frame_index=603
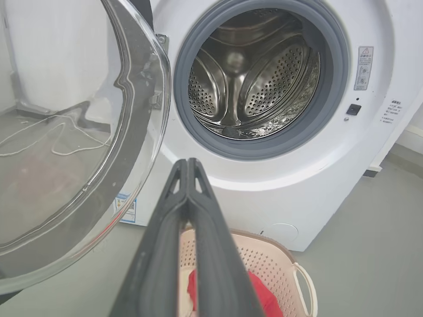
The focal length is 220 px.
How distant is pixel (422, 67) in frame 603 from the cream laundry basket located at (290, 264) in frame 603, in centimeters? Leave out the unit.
47.8

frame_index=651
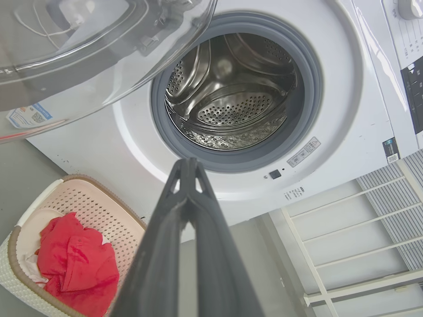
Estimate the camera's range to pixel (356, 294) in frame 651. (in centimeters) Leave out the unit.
166.0

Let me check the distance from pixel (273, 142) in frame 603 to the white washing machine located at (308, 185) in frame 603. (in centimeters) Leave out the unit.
14.1

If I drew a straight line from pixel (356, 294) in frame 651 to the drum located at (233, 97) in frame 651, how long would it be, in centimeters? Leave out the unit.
178.8

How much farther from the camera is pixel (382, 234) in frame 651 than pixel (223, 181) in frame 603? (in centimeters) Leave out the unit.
107.2

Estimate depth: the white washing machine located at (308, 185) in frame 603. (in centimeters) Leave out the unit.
55.7

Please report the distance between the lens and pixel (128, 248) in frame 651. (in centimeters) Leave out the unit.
56.3

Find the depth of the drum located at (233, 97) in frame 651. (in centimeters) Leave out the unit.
81.9

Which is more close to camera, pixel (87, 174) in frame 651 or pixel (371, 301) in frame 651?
pixel (87, 174) in frame 651

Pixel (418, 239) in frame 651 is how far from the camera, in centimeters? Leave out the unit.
152.1

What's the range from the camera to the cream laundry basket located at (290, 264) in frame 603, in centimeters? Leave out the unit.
52.7

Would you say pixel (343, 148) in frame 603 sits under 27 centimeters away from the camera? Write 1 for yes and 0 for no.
0

